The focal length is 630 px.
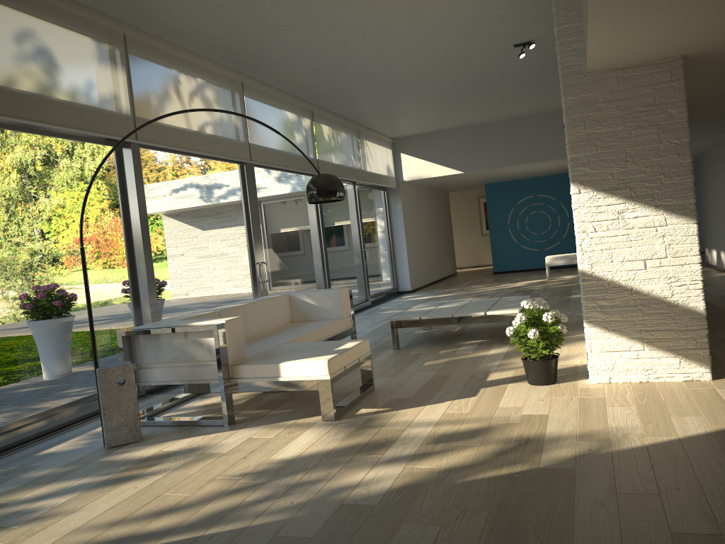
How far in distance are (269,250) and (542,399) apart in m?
4.23

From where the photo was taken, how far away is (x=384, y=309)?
387 inches

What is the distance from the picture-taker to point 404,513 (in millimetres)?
2396

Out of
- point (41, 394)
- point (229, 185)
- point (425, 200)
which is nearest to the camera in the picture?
point (41, 394)

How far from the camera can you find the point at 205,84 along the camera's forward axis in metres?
6.21

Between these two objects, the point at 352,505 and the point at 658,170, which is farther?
the point at 658,170

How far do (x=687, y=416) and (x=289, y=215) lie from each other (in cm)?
552

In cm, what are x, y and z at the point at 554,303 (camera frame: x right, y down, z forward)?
(255, 52, 832)

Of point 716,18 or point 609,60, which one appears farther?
point 609,60

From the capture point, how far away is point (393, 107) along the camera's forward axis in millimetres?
9427

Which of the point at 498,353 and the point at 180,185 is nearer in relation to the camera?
the point at 498,353

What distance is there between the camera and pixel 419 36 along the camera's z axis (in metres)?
6.27

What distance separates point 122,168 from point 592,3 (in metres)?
3.88

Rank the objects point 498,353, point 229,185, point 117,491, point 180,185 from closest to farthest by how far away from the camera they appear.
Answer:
1. point 117,491
2. point 498,353
3. point 180,185
4. point 229,185

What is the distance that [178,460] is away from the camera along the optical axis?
11.0 ft

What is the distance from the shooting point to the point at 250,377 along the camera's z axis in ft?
13.0

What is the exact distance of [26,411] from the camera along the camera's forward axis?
412 cm

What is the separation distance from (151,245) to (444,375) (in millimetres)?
2666

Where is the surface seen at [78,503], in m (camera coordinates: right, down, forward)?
(-1.30, 1.10, 2.88)

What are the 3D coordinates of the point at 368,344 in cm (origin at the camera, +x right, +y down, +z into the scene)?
(4, 57, 448)

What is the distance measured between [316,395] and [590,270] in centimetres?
206

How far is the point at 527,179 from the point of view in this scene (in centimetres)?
1481

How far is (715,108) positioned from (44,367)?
610cm
